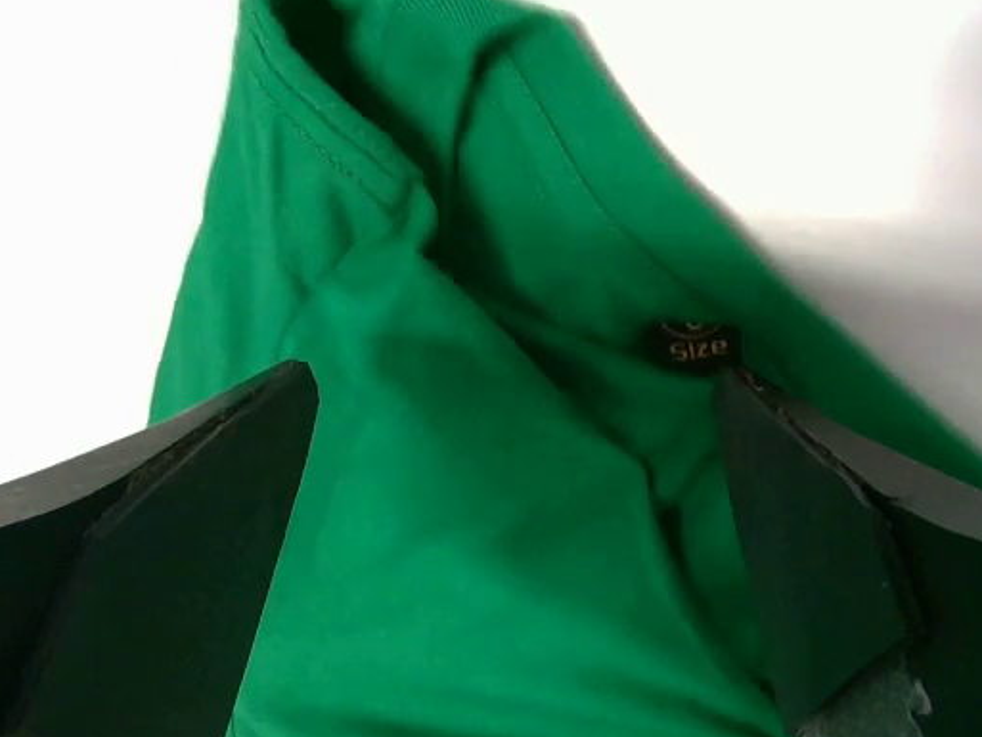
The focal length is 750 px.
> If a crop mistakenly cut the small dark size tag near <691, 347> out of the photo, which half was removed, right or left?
Right.
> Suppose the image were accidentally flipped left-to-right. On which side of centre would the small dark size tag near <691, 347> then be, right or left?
Left.
